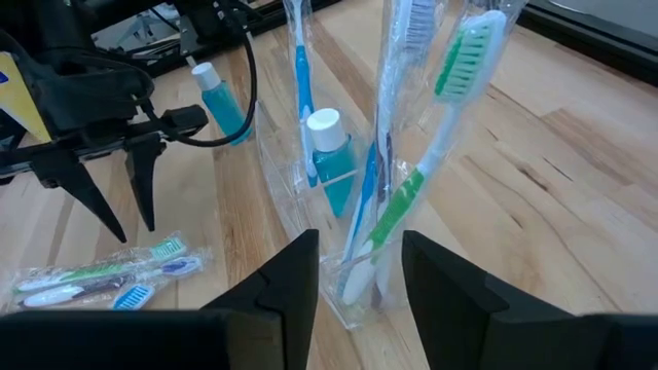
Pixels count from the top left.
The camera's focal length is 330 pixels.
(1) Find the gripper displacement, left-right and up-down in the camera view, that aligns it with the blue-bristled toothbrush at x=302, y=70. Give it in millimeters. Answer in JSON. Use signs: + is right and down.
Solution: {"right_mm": -32, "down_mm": -49}
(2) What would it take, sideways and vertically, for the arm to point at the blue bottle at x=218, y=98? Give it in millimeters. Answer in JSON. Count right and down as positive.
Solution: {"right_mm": -128, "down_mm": -20}
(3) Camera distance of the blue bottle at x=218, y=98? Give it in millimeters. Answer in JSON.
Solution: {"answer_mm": 351}
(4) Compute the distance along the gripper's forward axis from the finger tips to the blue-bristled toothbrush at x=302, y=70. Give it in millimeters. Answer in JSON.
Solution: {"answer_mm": 199}
